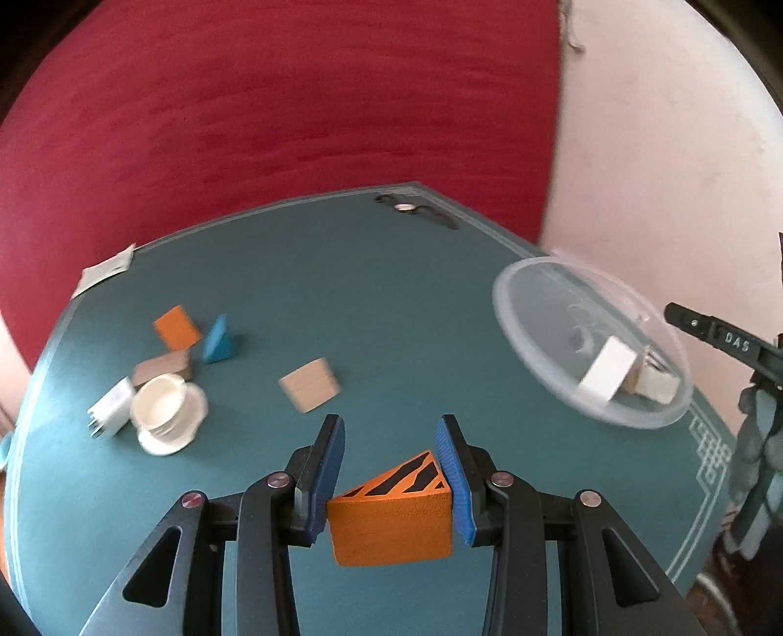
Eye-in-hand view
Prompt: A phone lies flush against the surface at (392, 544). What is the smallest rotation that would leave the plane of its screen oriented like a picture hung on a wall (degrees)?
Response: ~43°

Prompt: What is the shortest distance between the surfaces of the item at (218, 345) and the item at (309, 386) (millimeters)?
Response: ~67 millimetres

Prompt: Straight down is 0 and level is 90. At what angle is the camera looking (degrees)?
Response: ~50°

